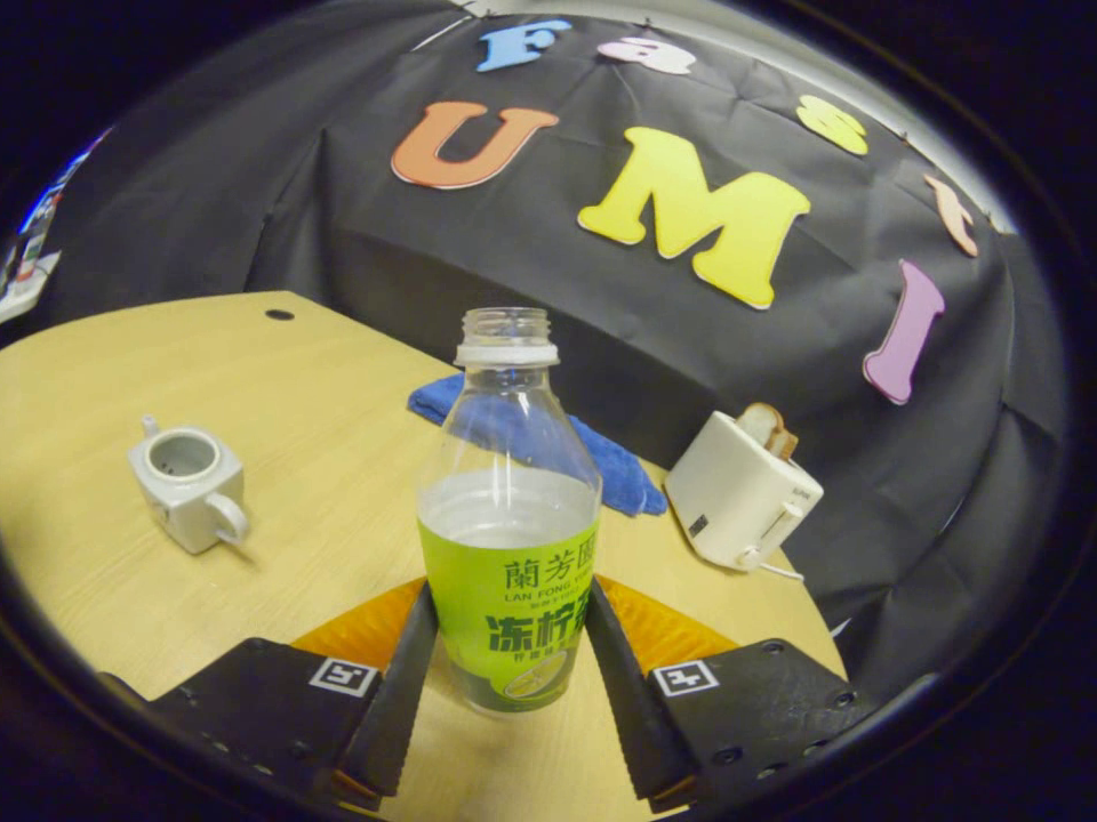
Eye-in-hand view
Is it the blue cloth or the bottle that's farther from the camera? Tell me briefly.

It would be the blue cloth.

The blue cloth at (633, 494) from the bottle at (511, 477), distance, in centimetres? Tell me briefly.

It comes to 37.2 centimeters.

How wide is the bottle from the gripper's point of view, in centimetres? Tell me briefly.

The bottle: about 5.5 centimeters.

